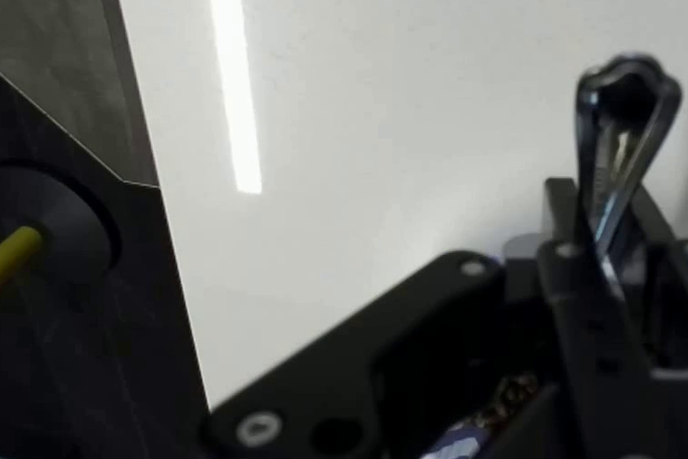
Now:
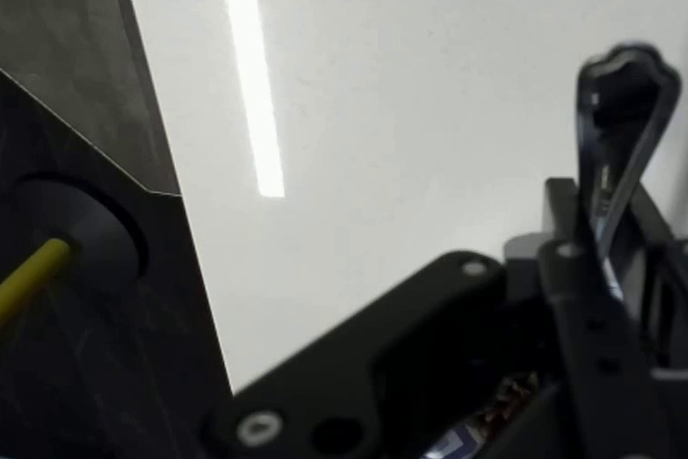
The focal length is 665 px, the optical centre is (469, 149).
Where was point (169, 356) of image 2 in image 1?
[139, 348]
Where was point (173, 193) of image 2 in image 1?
[151, 184]
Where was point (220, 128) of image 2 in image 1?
[196, 99]
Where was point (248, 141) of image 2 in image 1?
[223, 113]
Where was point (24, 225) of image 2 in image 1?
out of view
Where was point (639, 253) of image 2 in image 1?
on the gripper
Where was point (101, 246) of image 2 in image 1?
[73, 235]
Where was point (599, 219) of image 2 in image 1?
on the gripper
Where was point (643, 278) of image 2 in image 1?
on the gripper
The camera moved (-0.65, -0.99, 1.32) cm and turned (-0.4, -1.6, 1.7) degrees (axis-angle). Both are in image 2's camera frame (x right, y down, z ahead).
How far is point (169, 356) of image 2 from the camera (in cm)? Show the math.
Same point in image 1: (139, 348)
Lens distortion: small
Without the rotation = (139, 348) rotated by (0.4, 1.6, -1.7) degrees = (168, 350)
Disparity in y = 350 − 356 = -6 px, too small to triangulate
Estimated depth ≈ 182.8 cm
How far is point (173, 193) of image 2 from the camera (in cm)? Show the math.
Same point in image 1: (151, 184)
Lens distortion: small
Without the rotation = (151, 184) rotated by (0.4, 1.6, -1.7) degrees = (175, 188)
Disparity in y = 188 − 193 = -5 px, too small to triangulate
Estimated depth ≈ 147.9 cm
